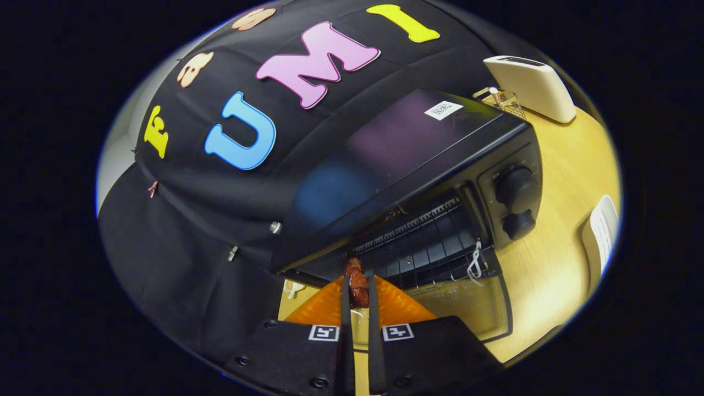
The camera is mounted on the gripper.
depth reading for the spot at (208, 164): 0.617 m
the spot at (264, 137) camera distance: 0.578 m
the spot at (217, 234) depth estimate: 0.840 m
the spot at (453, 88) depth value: 0.445 m
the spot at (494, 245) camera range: 0.181 m
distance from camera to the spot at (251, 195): 0.744 m
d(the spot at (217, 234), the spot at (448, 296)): 1.173 m
